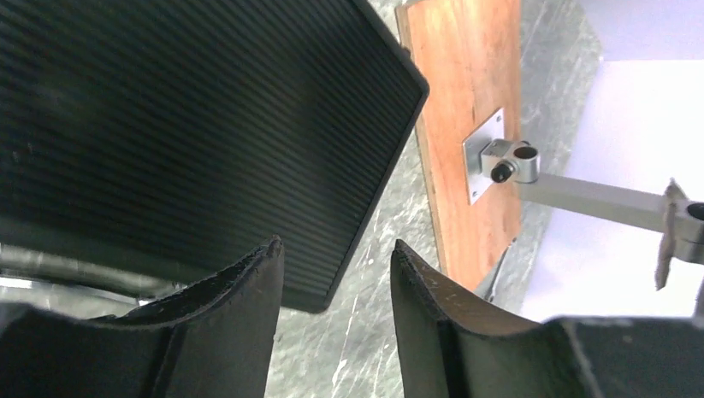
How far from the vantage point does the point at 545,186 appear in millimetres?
454

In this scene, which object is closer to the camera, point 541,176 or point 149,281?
point 149,281

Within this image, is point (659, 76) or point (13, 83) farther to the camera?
point (659, 76)

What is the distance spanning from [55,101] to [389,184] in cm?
30.1

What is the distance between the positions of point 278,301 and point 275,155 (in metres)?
0.106

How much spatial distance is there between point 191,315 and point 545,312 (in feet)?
3.146

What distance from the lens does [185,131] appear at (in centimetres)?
17.9

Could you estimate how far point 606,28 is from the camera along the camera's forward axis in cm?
69.4

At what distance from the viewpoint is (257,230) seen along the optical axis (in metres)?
0.220

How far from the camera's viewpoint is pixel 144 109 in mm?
164

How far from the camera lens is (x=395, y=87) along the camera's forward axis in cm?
27.1

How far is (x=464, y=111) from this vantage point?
17.28 inches

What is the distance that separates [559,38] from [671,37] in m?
0.237

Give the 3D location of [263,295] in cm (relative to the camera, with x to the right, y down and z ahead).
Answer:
(-2.6, 2.9, 11.1)

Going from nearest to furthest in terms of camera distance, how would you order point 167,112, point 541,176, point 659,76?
point 167,112 < point 541,176 < point 659,76

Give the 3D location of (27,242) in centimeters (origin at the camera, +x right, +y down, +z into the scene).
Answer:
(-13.2, 1.8, 14.8)

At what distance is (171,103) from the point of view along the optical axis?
171 mm

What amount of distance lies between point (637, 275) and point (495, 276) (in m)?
0.324

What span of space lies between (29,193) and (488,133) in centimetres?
47.0

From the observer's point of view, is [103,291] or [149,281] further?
[149,281]

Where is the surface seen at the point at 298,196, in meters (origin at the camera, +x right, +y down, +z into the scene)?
(-0.034, -0.002, 0.235)

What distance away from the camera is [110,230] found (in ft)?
0.547

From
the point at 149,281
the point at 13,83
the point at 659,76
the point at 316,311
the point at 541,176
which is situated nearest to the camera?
the point at 13,83
